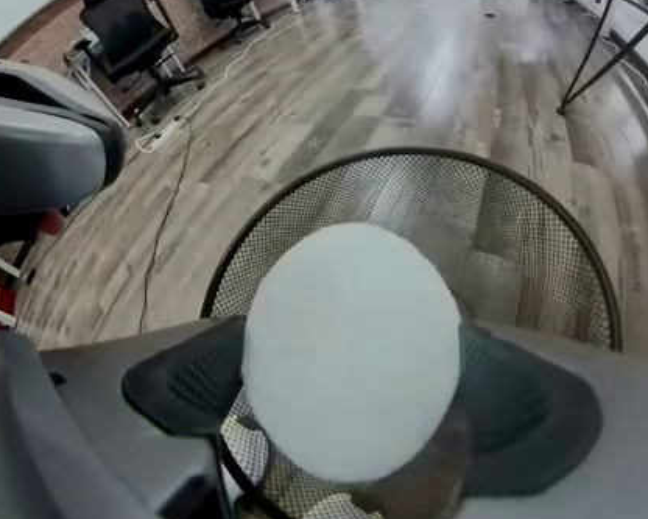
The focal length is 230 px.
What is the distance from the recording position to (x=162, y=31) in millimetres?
855

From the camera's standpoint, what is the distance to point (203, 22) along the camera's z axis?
166.8 cm

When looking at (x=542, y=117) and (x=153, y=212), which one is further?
(x=153, y=212)

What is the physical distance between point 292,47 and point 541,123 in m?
1.452

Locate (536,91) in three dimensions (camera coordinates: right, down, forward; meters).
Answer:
(0.631, -0.465, 0.404)

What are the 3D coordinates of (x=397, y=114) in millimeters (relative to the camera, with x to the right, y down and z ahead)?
(200, -389, 531)

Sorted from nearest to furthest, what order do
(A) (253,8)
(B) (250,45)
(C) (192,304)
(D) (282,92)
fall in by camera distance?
(C) (192,304) < (D) (282,92) < (B) (250,45) < (A) (253,8)

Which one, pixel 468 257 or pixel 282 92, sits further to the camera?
pixel 282 92

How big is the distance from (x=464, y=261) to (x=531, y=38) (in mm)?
1200

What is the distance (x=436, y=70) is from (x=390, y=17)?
94.4cm

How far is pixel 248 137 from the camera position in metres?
0.709

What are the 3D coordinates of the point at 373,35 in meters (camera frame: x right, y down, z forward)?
(0.239, -1.168, 0.853)

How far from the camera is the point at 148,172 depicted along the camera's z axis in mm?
884

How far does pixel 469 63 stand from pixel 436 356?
3.168 ft

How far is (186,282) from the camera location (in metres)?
0.529

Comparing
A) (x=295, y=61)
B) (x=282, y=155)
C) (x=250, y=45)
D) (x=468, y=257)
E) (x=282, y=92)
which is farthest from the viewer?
(x=250, y=45)

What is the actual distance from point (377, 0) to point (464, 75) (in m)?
1.898

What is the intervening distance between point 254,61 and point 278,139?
1.080 metres

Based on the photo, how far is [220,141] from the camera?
30.38 inches

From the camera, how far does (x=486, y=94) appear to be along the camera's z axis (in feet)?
1.505

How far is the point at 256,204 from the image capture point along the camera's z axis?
1.821 feet

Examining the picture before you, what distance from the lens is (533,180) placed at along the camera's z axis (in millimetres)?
341

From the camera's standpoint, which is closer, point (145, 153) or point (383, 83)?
point (383, 83)
